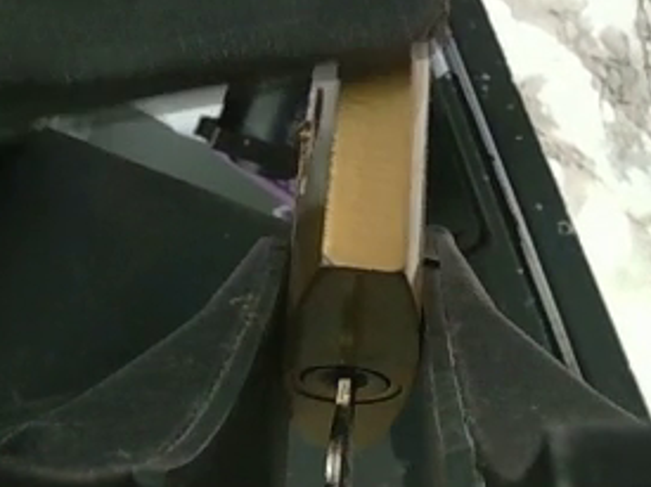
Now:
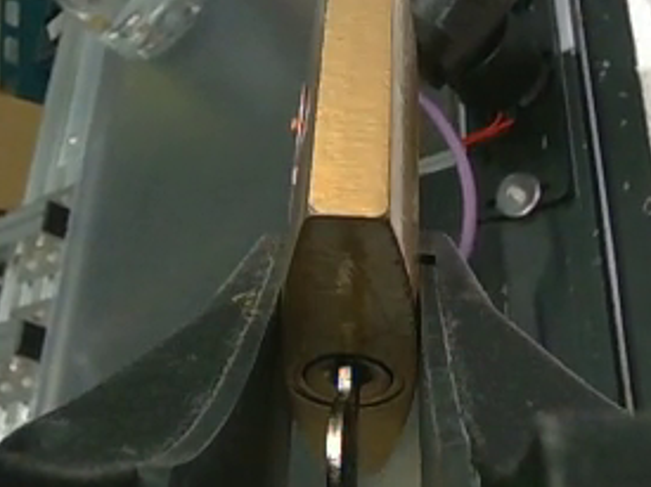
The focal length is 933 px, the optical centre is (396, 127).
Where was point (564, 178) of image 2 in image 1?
[474, 219]
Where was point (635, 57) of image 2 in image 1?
[508, 68]
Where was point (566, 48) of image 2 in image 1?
[441, 73]
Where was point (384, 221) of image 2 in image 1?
moved
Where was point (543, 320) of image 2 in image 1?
hidden
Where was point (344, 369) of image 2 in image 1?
on the gripper
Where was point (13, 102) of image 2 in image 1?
out of view
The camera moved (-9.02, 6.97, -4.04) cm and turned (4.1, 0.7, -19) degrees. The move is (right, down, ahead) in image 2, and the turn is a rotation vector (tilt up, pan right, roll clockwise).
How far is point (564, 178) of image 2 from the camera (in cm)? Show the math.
Match in image 1: (474, 219)
Lens distortion: small
With the camera's turn undone = (474, 219) rotated by (-4.1, -0.7, 19) degrees = (418, 305)
Shift in x = 418 - 564 = -146 px
Pixels from centre = 418 - 396 = 22 px
Depth = (focal length × move right - pixels from centre × move ahead) / shift = (933 × (-9.02) - 22 × (-4.04)) / (-146) = (-8415.66 - (-88.88)) / (-146) = -8326.78 / (-146) = 57.0 cm
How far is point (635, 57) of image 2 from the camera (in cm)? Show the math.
Match in image 1: (508, 68)
Lens distortion: small
With the camera's turn undone = (508, 68) rotated by (-4.1, -0.7, 19) degrees = (499, 171)
Shift in x = 499 - 635 = -136 px
Pixels from centre = 499 - 396 = 103 px
Depth = (focal length × move right - pixels from centre × move ahead) / shift = (933 × (-9.02) - 103 × (-4.04)) / (-136) = (-8415.66 - (-416.12)) / (-136) = -7999.54 / (-136) = 58.8 cm
